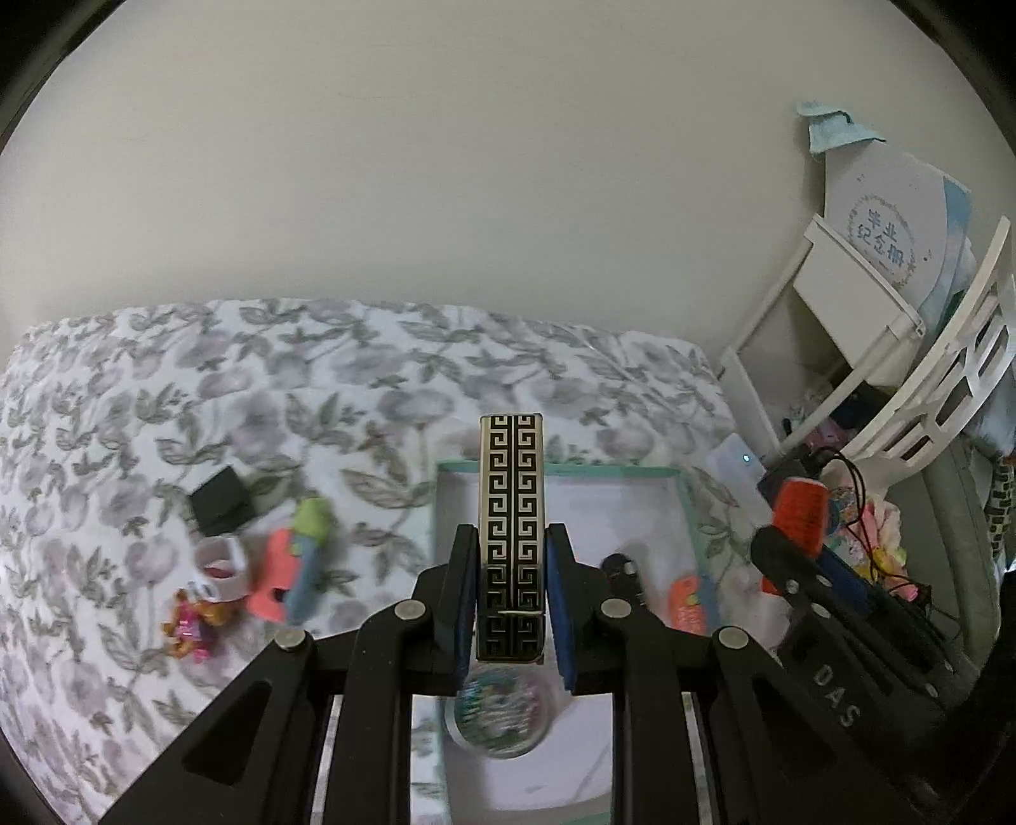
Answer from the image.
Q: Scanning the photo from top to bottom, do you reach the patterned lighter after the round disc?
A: no
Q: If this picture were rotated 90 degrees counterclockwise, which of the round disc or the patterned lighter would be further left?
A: the patterned lighter
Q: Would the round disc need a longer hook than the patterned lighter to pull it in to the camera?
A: yes
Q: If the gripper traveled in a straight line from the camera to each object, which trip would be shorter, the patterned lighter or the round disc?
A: the patterned lighter
